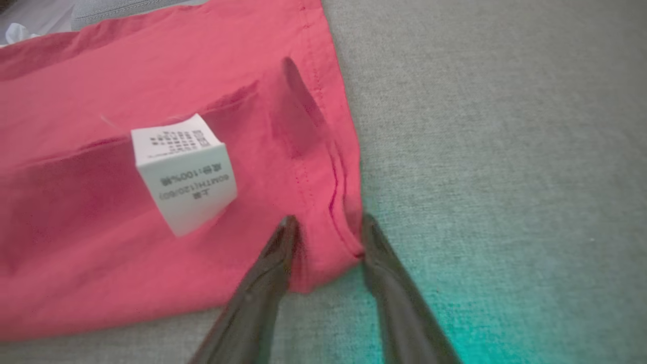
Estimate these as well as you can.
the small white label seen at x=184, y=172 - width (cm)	3
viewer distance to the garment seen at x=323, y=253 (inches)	4
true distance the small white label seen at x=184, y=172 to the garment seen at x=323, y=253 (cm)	6
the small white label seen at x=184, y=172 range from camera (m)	0.08
